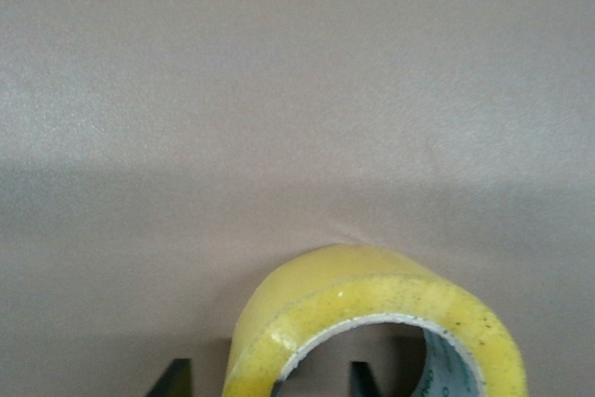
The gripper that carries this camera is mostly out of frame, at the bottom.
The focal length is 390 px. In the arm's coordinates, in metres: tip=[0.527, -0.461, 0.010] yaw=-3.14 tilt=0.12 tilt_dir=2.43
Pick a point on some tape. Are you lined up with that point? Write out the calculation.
Tape: at (335, 290)
Going straight down, the gripper lands at: (270, 391)
Gap right in the picture ≈ 0.020 m
Gap up in the picture ≈ 0.054 m
Picture right, in the arm's axes = (cos(yaw), sin(yaw)) = (cos(-3.14), sin(-3.14)) = (-1.000, -0.002)
Picture up, in the arm's axes = (-sin(yaw), cos(yaw)) = (0.002, -1.000)
Move = gap right × picture right + gap up × picture up = 0.020 × (-1.000, -0.002) + 0.054 × (0.002, -1.000) = (-0.020, -0.054) m
Target = tip + move = (0.527, -0.461) + (-0.020, -0.054) = (0.507, -0.515) m
Length of the move = √((-0.020)² + (-0.054)²) = 0.058 m
Lined up (within 0.02 m)? 0.058 ≥ 0.02, so no
